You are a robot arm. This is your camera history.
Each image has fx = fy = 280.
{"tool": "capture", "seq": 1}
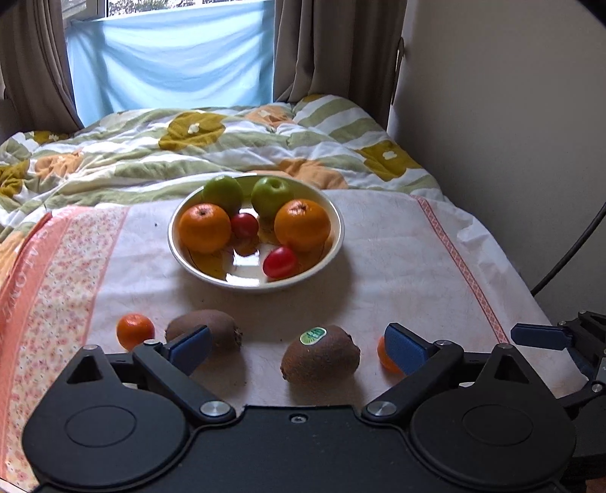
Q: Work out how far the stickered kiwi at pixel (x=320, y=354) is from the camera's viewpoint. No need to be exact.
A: 0.21 m
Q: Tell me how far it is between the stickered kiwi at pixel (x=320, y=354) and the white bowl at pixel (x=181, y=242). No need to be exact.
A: 0.19 m
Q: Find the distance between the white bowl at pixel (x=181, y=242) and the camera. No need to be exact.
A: 0.30 m
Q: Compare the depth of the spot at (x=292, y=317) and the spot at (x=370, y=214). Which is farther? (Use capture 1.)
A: the spot at (x=370, y=214)
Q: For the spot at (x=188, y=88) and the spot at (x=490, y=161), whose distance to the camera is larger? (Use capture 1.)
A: the spot at (x=188, y=88)
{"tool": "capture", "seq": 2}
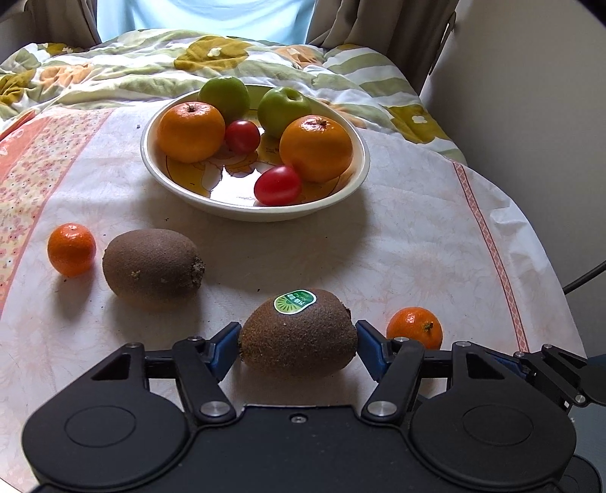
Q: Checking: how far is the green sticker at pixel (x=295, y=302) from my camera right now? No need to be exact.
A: 0.13 m
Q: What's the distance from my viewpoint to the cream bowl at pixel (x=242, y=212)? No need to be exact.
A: 0.17 m
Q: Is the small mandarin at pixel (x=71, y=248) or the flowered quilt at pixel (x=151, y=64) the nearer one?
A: the small mandarin
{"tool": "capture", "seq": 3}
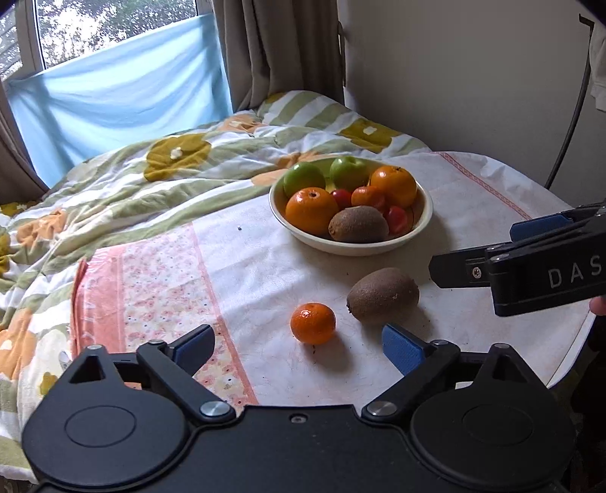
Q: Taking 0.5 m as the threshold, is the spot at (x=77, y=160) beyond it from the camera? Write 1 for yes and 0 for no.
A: 1
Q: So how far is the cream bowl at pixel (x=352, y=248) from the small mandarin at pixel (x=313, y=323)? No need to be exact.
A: 0.09 m
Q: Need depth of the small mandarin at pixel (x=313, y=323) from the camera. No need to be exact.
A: 0.22 m
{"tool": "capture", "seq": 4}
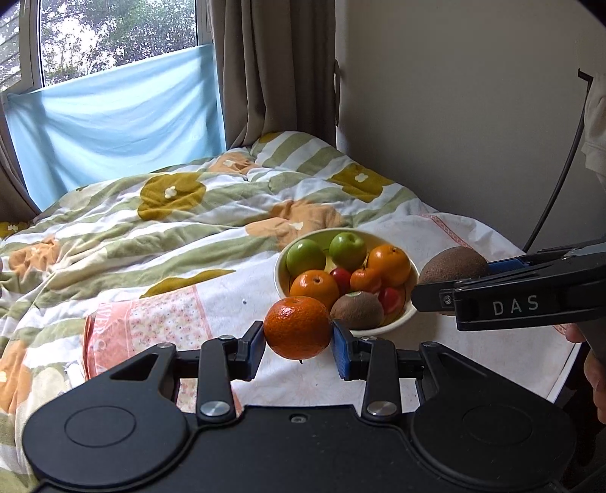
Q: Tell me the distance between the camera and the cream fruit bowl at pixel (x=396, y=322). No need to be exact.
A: 0.30 m
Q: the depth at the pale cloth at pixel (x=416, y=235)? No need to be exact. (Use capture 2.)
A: 0.25 m
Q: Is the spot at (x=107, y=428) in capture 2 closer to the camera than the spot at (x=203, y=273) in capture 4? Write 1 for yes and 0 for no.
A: 1
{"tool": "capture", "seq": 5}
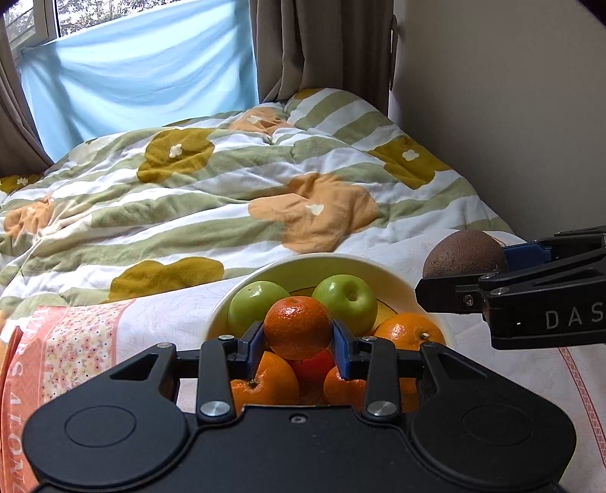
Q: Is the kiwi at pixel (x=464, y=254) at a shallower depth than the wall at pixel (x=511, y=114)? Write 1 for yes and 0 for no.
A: 1
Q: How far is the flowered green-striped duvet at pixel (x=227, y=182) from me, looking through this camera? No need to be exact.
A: 0.67 m
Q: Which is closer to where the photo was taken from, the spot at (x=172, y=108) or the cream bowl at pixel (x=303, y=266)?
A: the cream bowl at pixel (x=303, y=266)
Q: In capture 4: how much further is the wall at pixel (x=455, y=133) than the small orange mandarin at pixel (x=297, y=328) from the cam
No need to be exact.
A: 0.73 m
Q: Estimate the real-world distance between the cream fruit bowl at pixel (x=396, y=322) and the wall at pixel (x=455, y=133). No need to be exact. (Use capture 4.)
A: 0.91 m
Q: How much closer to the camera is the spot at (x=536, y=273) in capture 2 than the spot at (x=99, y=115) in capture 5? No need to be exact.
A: 0.75 m
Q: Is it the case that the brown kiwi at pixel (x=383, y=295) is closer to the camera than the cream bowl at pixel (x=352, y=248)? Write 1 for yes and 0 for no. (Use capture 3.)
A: 1
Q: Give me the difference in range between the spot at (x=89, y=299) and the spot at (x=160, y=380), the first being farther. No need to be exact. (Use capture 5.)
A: 0.40 m
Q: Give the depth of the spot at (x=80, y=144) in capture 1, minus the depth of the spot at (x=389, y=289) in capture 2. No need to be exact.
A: 0.68 m
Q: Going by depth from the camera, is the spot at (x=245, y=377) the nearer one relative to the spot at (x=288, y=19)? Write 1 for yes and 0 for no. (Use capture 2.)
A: 1
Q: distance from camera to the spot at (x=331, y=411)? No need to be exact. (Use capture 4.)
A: 0.06 m
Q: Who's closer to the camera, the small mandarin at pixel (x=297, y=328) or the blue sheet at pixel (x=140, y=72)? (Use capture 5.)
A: the small mandarin
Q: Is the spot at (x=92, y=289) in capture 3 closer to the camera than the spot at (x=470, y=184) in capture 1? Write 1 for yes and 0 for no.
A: 1
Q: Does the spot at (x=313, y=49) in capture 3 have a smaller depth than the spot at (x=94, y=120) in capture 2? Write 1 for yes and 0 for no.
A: 0
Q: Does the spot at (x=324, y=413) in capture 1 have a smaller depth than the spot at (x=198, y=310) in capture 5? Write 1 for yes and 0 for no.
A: 1
